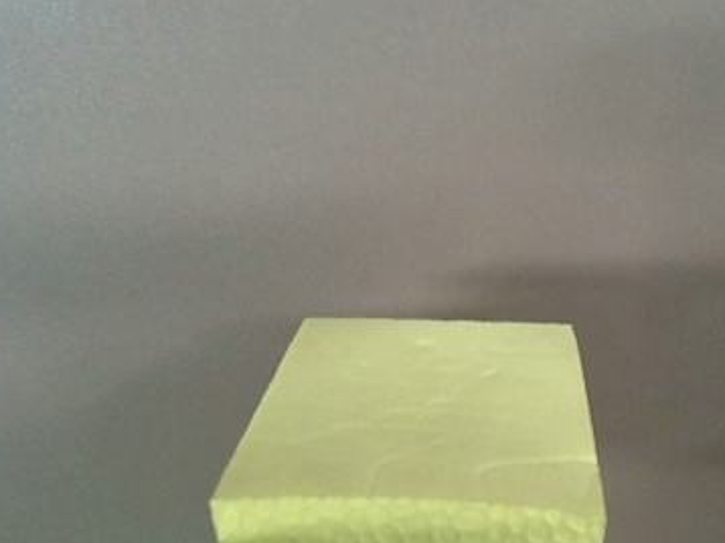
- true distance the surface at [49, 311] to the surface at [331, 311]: 3.3 inches
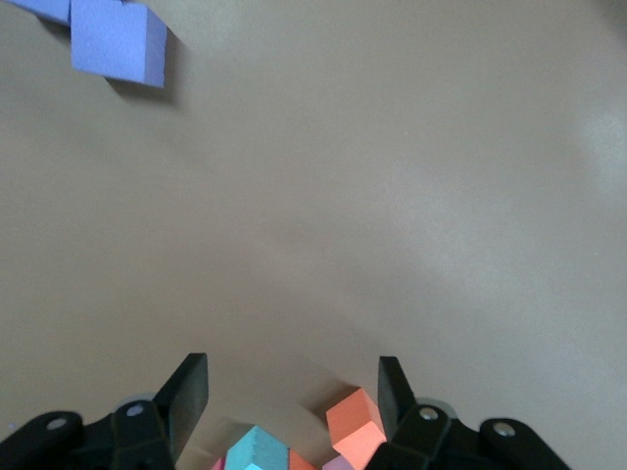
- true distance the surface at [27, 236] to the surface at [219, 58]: 11.1 inches
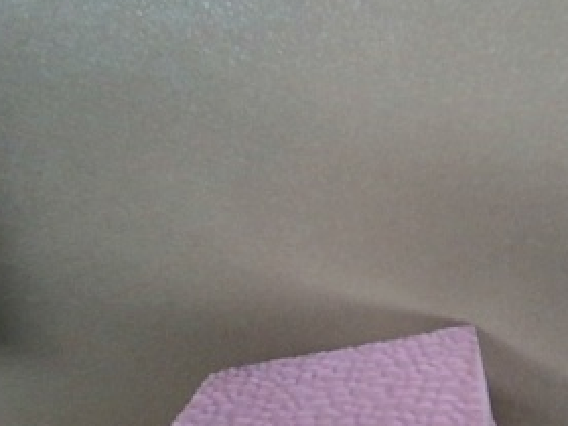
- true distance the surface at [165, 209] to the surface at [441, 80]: 2.5 inches
